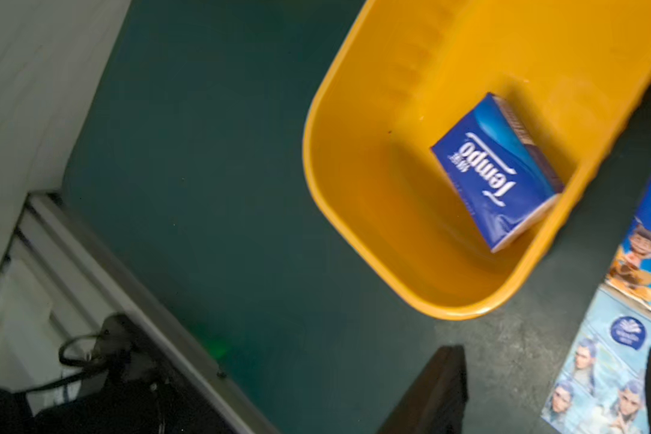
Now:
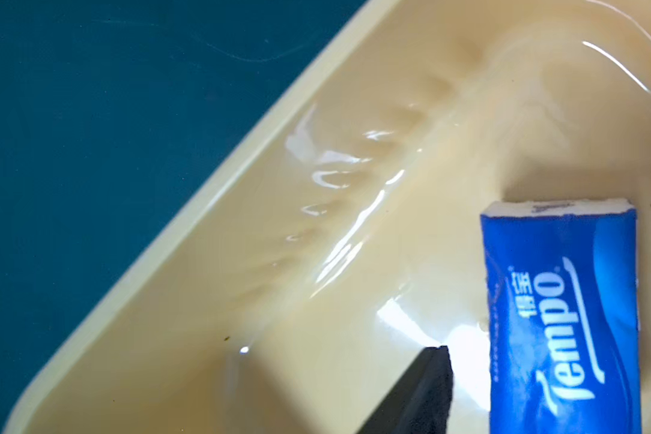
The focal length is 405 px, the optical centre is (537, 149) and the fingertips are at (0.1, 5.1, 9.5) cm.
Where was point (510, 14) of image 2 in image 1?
out of view
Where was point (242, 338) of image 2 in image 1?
[397, 133]
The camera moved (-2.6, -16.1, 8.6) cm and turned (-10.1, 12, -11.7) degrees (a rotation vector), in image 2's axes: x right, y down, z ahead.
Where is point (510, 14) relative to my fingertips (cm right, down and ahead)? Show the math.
In image 1: out of view, so can't triangulate
Depth ≈ 14.7 cm
Right of the camera ≈ -1.0 cm
Down from the camera ≈ -4.6 cm
Offset = (right, down, depth) − fingertips = (-1.0, -4.6, 14.7) − (0.1, 5.1, 9.5) = (-1.1, -9.7, 5.2) cm
Would closing now pinch that exact spot? no
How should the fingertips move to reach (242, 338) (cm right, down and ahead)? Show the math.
In image 1: (397, 133)
Lens distortion: small
Without the rotation = (397, 133) rotated by (10.1, -12, 11.7) degrees = (302, 13)
Shift in y = 13 − 338 = -325 px
Pixels from centre = 13 − 149 = -136 px
Depth = (focal length × move down − pixels from centre × move ahead) / shift = (405 × (-16.1) − (-136) × 8.6) / (-325) = (-6520.5 − (-1169.6)) / (-325) = -5350.9 / (-325) = 16.5 cm
Right of the camera ≈ -12.1 cm
Down from the camera ≈ 7.2 cm
Offset = (right, down, depth) − fingertips = (-12.1, 7.2, 16.5) − (0.1, 5.1, 9.5) = (-12.2, 2.1, 7.0) cm
Would closing now pinch that exact spot? no
